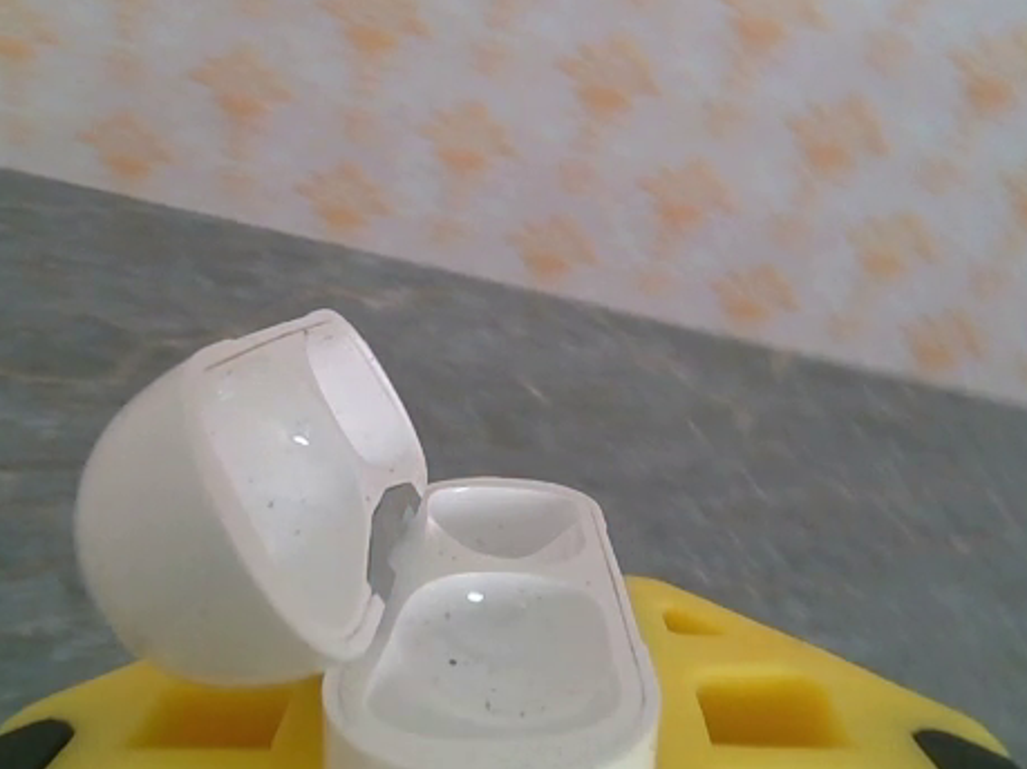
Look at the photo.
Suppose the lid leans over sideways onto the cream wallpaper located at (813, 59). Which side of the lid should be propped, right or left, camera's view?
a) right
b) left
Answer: a) right
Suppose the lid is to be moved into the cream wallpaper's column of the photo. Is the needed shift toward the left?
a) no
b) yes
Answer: a) no
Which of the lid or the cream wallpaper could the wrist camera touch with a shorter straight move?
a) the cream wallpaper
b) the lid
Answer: b) the lid
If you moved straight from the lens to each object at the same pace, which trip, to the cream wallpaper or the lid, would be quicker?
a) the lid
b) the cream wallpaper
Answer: a) the lid
